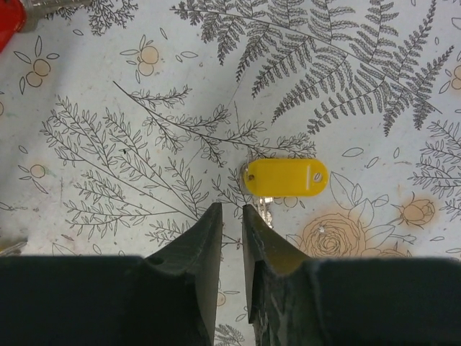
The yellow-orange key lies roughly 2.9 cm from the fingertips.
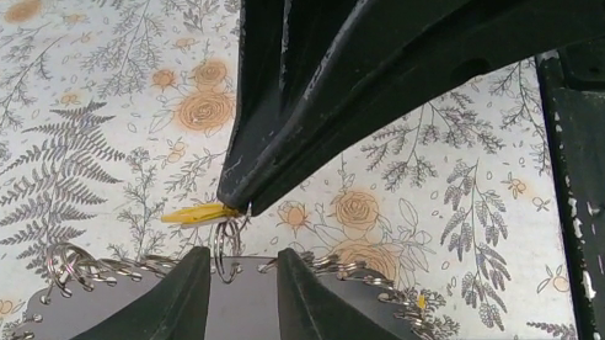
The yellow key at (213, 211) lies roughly 2.0 cm from the fingertips.
